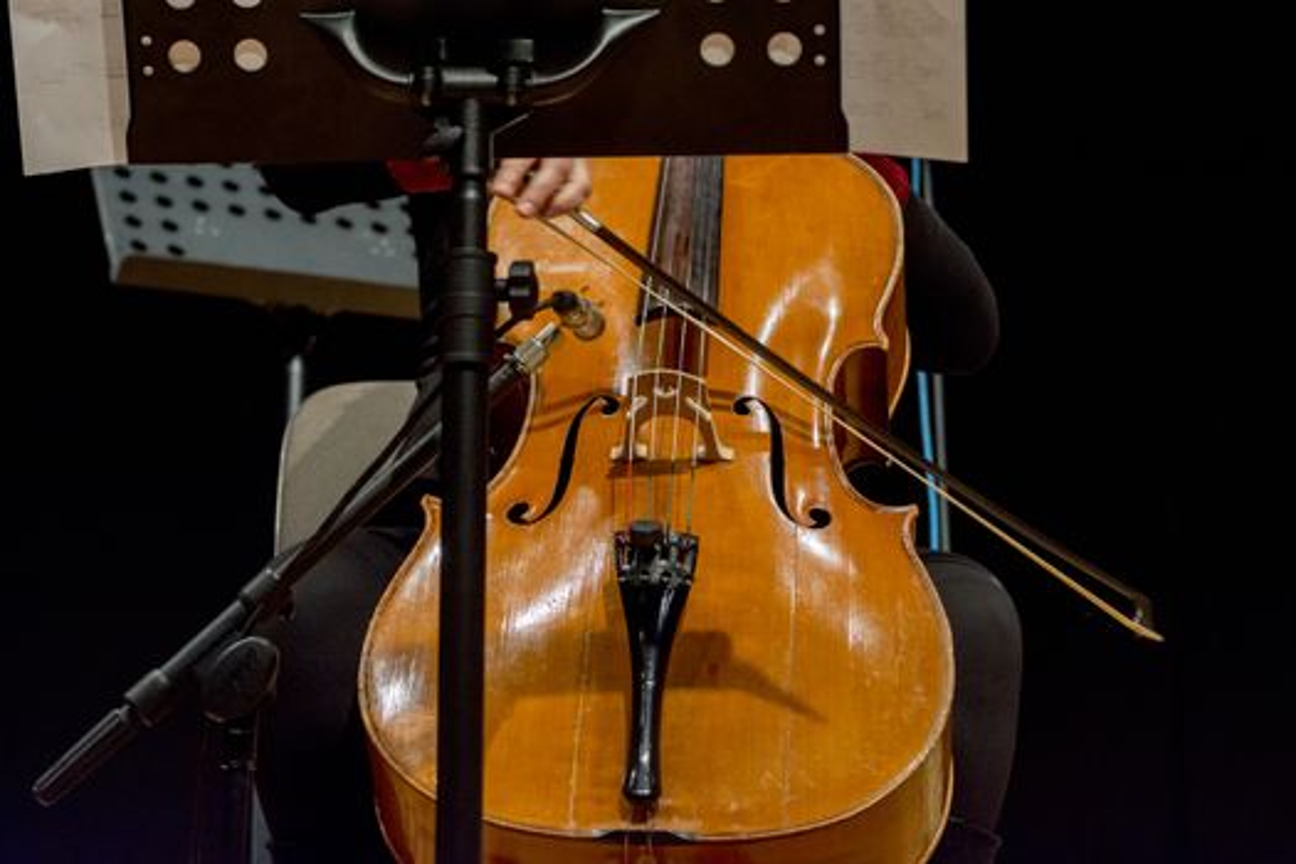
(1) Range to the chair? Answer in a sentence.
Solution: The distance from the camera to the chair is 2.17 m.
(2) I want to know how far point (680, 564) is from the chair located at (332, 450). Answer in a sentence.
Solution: As the crow flies, point (680, 564) to the chair located at (332, 450) is 0.52 m.
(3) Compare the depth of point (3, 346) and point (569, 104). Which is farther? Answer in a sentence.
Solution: Between point (569, 104) and point (3, 346), the one that lies farther from the camera is point (3, 346).
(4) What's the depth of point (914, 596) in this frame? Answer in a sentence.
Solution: The distance between the lens and point (914, 596) is 1.76 m.
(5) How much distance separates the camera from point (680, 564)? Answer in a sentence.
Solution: The photo places point (680, 564) at a depth of 1.74 m.
